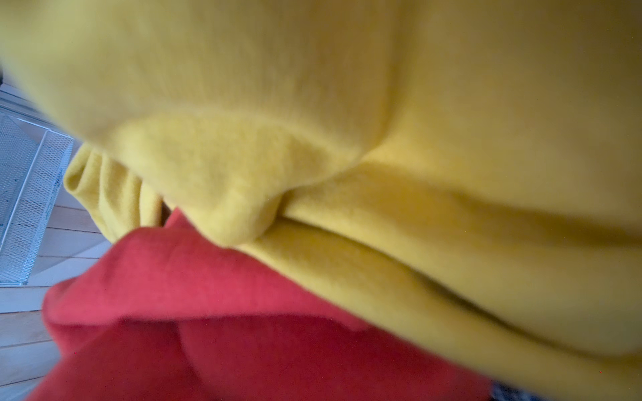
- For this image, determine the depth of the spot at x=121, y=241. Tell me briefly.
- Looks like 7.5 cm.
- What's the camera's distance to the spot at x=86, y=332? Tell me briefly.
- 7.3 cm.
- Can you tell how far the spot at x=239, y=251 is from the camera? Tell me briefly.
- Depth: 7.0 cm.
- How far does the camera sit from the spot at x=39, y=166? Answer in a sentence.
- It's about 50.4 cm away.
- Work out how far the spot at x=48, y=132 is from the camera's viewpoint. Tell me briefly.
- Depth: 51.8 cm.
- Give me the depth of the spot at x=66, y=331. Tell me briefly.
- Close to 7.4 cm.
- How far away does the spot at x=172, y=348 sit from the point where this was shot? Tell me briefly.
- Roughly 6.7 cm.
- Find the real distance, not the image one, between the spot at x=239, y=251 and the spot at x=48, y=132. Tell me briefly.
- 74.5 cm or so.
